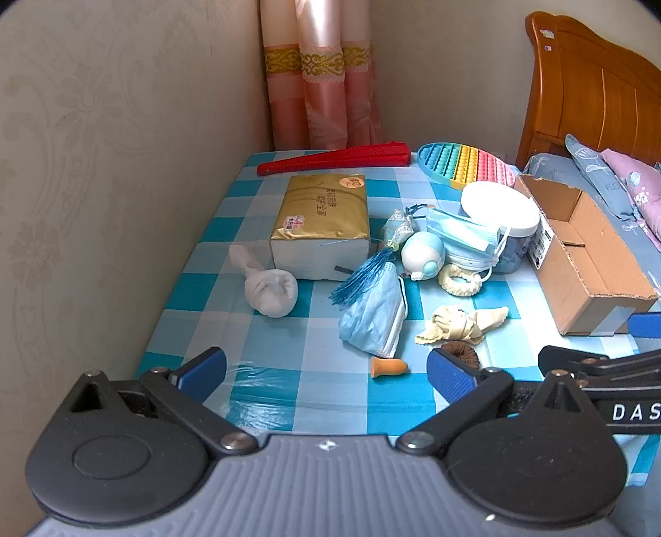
Depth estimate for the gold tissue pack at pixel x=322, y=225, please.

around 11.6 in

Camera distance of the surface at x=462, y=113?

around 41.8 in

Need depth of the red folded fan at pixel x=335, y=163 from the camera.

around 20.3 in

Measure how far the blue face mask at pixel x=374, y=318 and the orange earplug at pixel x=388, y=367 are from each other.

around 1.7 in

camera to the rainbow pop toy at pixel x=467, y=165 distance pls

around 20.0 in

depth of the orange earplug at pixel x=388, y=367

around 9.4 in

how far away is the blue checked table at pixel x=288, y=372 from the camera in this shot

around 10.0 in

How far does the knotted yellow cloth at pixel x=463, y=324 lie from the point of view of this shot?

around 9.8 in

